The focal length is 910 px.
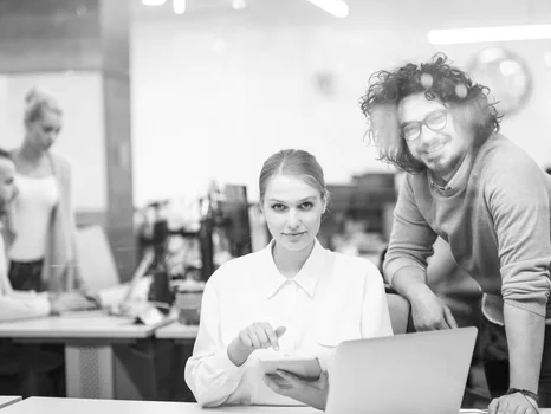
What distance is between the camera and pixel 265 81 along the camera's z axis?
15.8 ft

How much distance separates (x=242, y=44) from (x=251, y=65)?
0.12m

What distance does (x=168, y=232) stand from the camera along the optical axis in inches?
196

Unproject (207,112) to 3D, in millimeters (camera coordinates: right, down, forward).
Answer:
(-371, -513, 4998)

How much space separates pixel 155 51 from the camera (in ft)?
16.7

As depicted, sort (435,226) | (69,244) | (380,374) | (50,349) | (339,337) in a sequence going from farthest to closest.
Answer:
(69,244) > (50,349) > (435,226) > (339,337) > (380,374)

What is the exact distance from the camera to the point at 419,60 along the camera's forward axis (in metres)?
4.00

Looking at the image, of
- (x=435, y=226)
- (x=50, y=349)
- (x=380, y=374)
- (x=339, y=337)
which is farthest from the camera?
(x=50, y=349)

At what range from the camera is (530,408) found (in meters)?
2.42

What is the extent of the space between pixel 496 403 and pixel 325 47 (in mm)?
2571

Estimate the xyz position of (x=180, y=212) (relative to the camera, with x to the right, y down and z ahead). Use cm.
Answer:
(-52, 3, 498)

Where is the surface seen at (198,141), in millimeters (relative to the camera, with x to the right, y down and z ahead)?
(-429, -364, 5080)

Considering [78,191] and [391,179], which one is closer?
[391,179]

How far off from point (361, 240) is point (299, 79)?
1.13 meters

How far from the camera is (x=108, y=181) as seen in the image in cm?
587

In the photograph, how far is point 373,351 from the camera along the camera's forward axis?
6.71ft

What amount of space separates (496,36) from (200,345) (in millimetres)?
2343

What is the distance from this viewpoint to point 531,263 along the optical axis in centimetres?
308

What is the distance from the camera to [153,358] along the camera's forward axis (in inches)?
172

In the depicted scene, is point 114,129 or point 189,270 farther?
point 114,129

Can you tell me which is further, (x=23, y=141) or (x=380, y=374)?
(x=23, y=141)

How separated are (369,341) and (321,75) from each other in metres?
2.80

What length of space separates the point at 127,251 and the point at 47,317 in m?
0.92
